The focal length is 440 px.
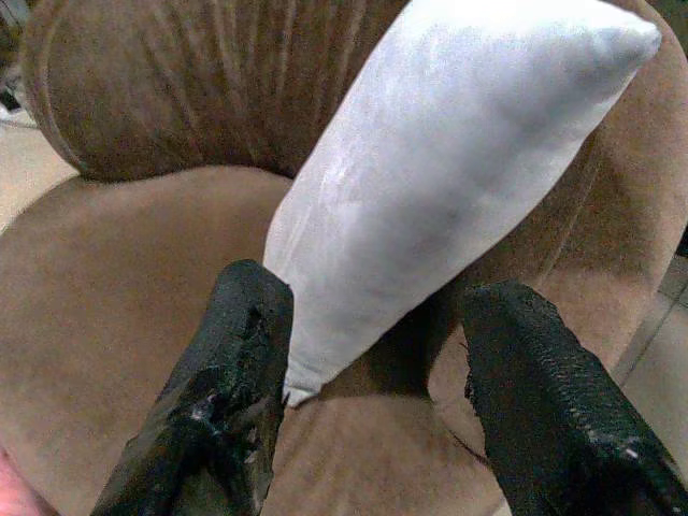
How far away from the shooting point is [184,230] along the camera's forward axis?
0.61 metres

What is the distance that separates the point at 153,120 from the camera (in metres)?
0.68

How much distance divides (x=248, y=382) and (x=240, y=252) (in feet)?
1.78

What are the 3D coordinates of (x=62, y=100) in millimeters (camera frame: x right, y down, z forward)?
(-406, -222, 618)

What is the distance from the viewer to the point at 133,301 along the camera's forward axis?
1.711 ft

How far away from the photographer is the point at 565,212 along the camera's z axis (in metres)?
0.32

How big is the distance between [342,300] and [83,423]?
0.30 m

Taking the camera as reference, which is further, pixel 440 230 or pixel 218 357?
pixel 440 230

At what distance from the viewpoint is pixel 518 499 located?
7.2 centimetres

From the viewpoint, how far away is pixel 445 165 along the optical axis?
0.877 ft

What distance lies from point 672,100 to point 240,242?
493 millimetres

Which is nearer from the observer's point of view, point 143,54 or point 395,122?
point 395,122

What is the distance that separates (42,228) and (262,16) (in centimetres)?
43.5

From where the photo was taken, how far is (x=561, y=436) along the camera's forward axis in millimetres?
60

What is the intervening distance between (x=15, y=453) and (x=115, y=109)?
1.534 feet

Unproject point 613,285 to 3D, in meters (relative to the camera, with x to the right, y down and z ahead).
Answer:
(0.186, 0.021, 0.301)

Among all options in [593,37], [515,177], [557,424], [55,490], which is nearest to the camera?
[557,424]

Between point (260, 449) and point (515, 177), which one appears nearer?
point (260, 449)

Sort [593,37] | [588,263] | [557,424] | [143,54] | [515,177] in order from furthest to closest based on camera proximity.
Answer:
[143,54], [588,263], [515,177], [593,37], [557,424]

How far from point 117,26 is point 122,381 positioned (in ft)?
1.59

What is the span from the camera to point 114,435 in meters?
0.43

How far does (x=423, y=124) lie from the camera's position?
0.27 m

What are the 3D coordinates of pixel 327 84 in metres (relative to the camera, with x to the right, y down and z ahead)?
(-0.026, -0.236, 0.599)
